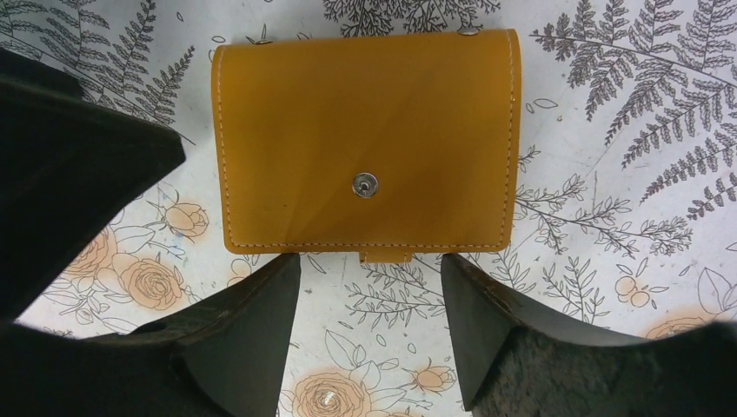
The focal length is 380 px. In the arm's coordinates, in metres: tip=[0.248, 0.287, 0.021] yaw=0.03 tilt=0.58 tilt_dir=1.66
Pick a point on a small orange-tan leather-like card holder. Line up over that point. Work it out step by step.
Small orange-tan leather-like card holder: at (367, 123)
Going straight down, the gripper lands at: (370, 258)
Offset right in the picture ≈ 0.000 m
Offset up in the picture ≈ 0.053 m
Picture right, in the arm's axes = (cos(yaw), sin(yaw)) = (cos(0.03), sin(0.03)) = (1.000, 0.030)
Picture up, in the arm's axes = (-sin(yaw), cos(yaw)) = (-0.030, 1.000)
Move = offset right × picture right + offset up × picture up = 0.000 × (1.000, 0.030) + 0.053 × (-0.030, 1.000) = (-0.002, 0.053) m
New position = tip + move = (0.248, 0.287) + (-0.002, 0.053) = (0.246, 0.340) m
Length of the move = √((-0.002)² + 0.053²) = 0.053 m
Lined up already (within 0.02 m)? 0.053 ≥ 0.02, so no
